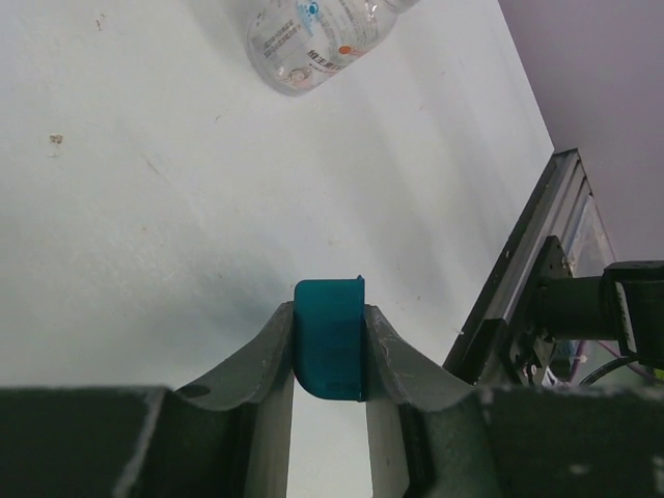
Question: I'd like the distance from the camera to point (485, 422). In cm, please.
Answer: 3.9 centimeters

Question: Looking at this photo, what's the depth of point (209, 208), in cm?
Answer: 19.8 centimeters

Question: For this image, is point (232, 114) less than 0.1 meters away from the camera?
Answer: no

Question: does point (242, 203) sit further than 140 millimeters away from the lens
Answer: yes

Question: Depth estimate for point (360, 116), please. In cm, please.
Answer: 28.4 centimeters

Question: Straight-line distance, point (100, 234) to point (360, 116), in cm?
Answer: 18.8 centimeters

